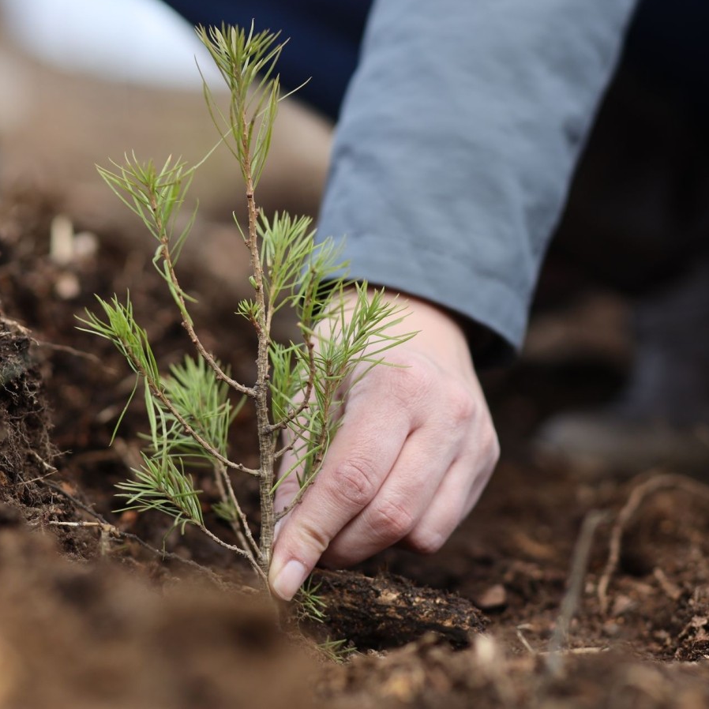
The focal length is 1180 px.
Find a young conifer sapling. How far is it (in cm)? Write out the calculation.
Location: (281, 362)
Endpoints: (245, 31), (245, 558)
Size in pixels = 558 − 31 = 527 px
Physical size ≈ 24.3 cm
Depth = focal length × physical size ÷ size in pixels = 1180 × 24.3 ÷ 527 = 54.4 cm
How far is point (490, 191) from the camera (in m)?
0.66
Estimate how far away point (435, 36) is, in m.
0.67
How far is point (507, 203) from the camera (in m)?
0.67
